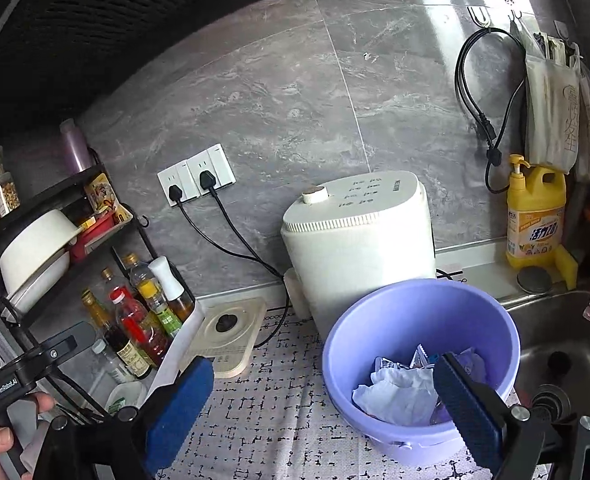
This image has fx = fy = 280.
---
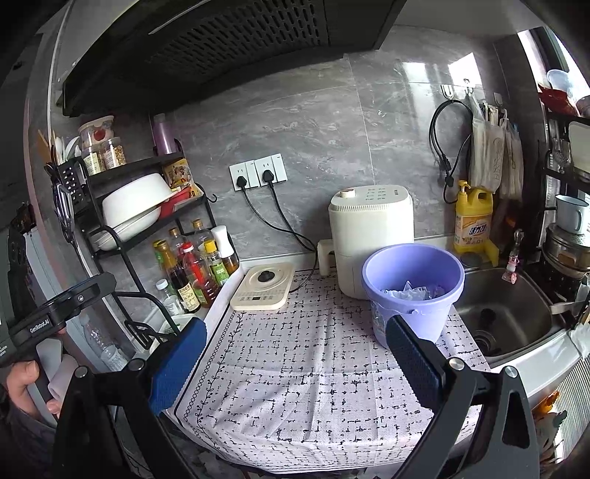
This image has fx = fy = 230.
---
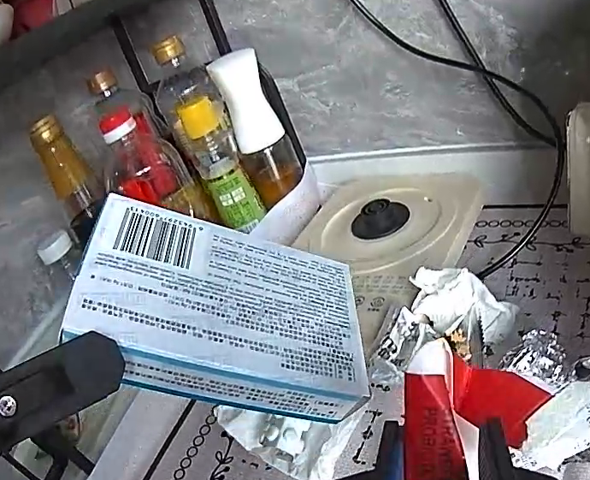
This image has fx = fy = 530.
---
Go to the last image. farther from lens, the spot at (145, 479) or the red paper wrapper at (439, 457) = the spot at (145, 479)
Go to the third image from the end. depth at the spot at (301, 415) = 14.3 inches
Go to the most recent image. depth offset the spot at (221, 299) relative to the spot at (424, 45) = -11.2 inches
